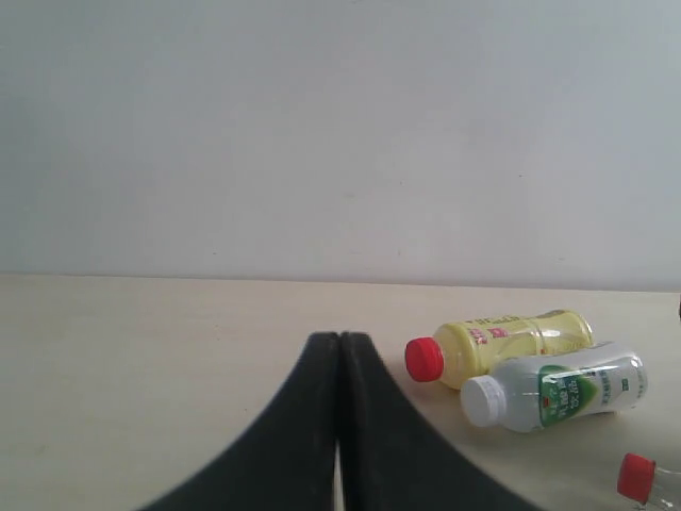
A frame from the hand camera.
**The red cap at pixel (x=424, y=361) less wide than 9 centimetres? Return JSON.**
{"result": true}

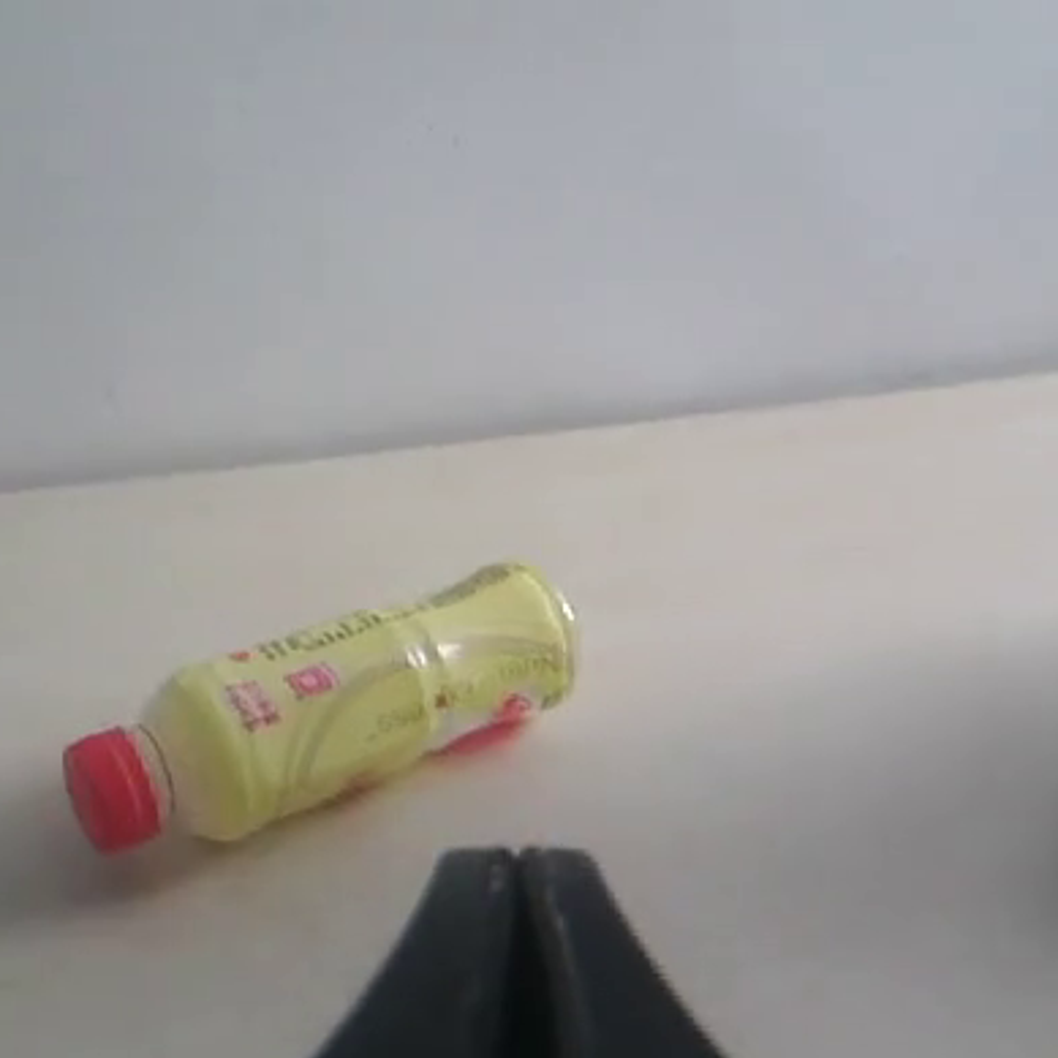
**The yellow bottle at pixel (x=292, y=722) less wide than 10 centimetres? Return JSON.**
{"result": true}

